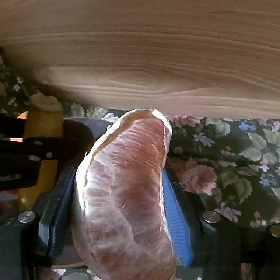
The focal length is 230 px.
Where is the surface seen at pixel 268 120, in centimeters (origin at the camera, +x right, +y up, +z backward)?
(19.3, 2.5, -30.1)

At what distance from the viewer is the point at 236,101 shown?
30.7 cm

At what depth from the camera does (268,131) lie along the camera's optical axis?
28.5cm

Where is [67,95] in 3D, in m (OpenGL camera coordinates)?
(-0.118, 0.073, -0.356)

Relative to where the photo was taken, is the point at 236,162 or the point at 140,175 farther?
the point at 236,162

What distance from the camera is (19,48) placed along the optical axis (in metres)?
0.313

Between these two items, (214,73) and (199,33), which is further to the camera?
(214,73)

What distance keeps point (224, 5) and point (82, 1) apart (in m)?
0.182

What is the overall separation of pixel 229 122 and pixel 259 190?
11.6 centimetres

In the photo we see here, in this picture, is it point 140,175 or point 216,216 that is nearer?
point 216,216

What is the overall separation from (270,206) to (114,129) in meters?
0.199

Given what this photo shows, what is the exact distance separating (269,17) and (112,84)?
24.2cm

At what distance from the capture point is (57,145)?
0.567 feet

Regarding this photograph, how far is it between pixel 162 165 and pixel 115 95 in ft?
0.763

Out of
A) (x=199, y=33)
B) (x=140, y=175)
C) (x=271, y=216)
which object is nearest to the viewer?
(x=140, y=175)

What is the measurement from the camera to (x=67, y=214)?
0.093 meters

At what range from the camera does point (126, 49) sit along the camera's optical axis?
0.289m

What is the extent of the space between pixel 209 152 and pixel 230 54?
0.128m

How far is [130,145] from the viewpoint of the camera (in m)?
0.121

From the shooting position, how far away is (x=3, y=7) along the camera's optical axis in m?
0.263

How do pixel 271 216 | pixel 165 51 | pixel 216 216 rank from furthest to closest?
pixel 165 51 > pixel 271 216 > pixel 216 216

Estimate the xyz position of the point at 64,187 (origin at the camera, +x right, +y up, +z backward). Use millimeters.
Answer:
(-33, -22, -98)

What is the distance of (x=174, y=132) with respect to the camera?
0.300m
